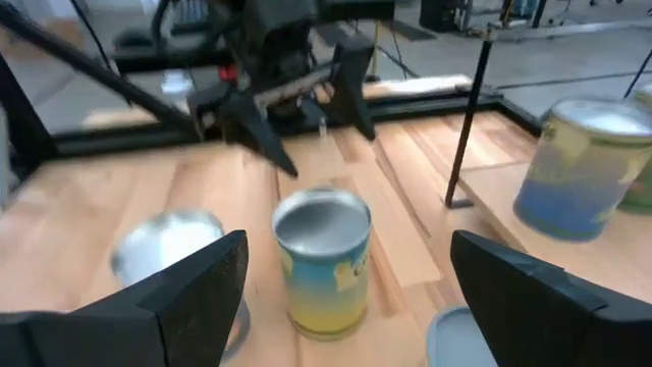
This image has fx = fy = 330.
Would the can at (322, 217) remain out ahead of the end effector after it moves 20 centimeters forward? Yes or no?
no
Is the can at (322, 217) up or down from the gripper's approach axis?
down
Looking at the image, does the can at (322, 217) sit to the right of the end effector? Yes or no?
no
